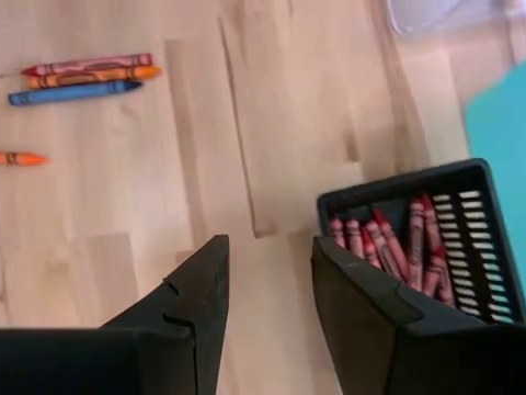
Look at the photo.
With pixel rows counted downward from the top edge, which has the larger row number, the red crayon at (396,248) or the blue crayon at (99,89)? the red crayon
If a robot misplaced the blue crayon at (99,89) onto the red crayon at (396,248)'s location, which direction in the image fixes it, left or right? left
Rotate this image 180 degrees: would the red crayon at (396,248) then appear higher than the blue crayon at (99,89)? yes
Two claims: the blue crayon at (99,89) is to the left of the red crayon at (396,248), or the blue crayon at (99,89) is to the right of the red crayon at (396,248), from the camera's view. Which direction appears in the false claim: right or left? right
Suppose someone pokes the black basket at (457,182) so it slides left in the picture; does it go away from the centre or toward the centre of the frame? toward the centre
